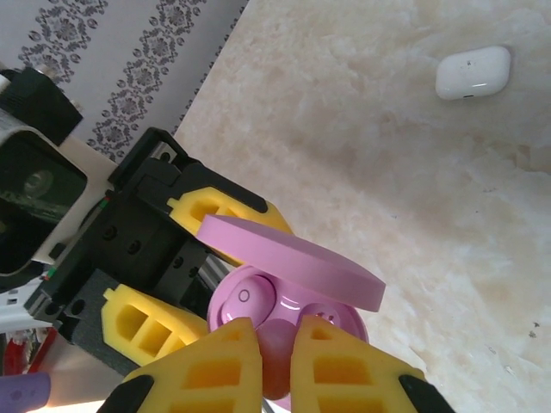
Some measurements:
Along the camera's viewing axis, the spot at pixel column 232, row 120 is 0.530 m out.
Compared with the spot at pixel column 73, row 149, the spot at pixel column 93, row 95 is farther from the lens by 0.440 m.
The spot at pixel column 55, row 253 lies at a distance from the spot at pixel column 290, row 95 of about 0.388 m.
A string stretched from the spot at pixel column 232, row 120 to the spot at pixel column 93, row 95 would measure 0.251 m.
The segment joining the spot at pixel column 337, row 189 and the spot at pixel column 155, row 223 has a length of 0.261 m.
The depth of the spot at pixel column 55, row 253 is 0.140 m.
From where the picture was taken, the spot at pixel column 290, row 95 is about 0.466 m away.
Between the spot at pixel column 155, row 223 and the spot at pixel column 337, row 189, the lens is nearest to the spot at pixel column 155, row 223.
